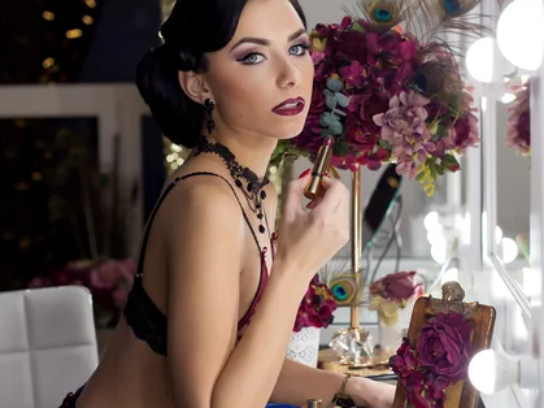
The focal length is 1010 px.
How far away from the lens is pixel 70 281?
13.2 feet

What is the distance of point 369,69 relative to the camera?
172 cm

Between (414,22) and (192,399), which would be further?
(414,22)

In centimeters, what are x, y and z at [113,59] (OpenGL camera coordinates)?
(-69, 63, -441)

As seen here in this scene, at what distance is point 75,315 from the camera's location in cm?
205

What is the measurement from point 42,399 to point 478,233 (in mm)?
956

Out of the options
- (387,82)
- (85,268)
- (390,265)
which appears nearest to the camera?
(387,82)

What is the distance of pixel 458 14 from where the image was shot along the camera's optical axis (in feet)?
5.48

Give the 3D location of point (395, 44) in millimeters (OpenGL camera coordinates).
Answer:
(208, 269, -1710)

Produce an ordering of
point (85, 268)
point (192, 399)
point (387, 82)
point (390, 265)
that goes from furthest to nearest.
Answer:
point (85, 268)
point (390, 265)
point (387, 82)
point (192, 399)

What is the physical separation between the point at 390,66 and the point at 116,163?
2760 mm

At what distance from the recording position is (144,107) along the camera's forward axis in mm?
4390

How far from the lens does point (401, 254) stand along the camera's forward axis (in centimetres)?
280

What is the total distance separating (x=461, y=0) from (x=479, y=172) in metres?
0.51

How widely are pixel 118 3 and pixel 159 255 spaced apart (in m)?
3.23

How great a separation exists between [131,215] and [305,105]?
293 cm

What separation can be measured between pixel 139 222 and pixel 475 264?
2.41 meters

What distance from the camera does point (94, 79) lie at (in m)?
4.40

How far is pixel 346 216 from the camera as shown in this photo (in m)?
1.34

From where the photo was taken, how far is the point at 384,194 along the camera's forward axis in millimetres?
2597

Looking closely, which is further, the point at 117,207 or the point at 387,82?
the point at 117,207

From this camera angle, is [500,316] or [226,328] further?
[500,316]

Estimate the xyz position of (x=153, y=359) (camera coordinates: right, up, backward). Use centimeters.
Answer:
(-16, -21, -137)
